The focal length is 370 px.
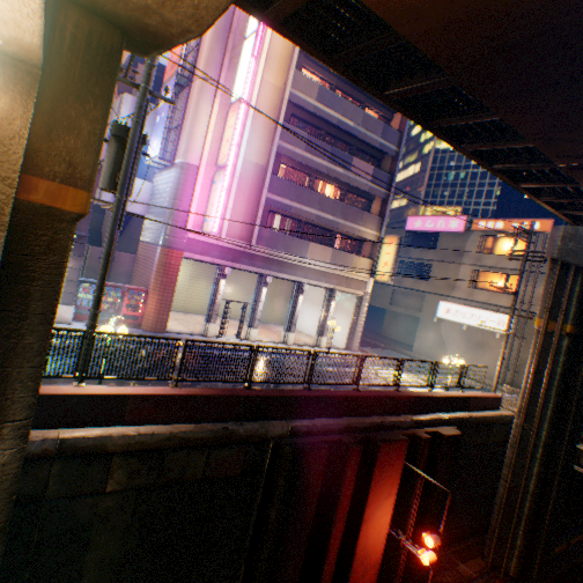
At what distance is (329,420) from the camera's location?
40.3 feet

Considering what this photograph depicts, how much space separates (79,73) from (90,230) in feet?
79.6

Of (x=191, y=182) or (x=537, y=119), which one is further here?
(x=191, y=182)

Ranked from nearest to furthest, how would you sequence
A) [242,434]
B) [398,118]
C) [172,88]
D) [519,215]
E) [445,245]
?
1. [242,434]
2. [172,88]
3. [398,118]
4. [445,245]
5. [519,215]

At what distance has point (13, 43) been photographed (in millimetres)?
3737

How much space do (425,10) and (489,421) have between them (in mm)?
18508

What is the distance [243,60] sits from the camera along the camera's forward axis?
729 inches

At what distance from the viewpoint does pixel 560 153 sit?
22.9 feet

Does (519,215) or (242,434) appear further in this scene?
(519,215)

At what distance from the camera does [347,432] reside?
12.6 m

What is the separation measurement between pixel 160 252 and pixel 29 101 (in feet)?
50.0

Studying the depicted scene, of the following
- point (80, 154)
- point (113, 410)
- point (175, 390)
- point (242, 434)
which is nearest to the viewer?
point (80, 154)

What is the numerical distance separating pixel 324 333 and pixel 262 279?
255 inches

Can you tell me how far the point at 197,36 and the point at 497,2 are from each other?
3.27 metres

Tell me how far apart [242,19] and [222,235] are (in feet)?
37.9

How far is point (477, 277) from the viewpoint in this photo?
3239cm

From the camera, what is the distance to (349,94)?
25.4m

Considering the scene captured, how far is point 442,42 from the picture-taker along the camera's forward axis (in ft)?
15.1

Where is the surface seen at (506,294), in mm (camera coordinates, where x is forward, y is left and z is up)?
(29861, -16551, -129)

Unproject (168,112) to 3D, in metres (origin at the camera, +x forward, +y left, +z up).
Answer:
(18.82, 6.56, 9.51)

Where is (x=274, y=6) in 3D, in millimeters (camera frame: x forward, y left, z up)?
(6566, 318, 5277)

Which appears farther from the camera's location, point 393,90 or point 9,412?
point 393,90

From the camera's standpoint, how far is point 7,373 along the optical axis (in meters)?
5.03
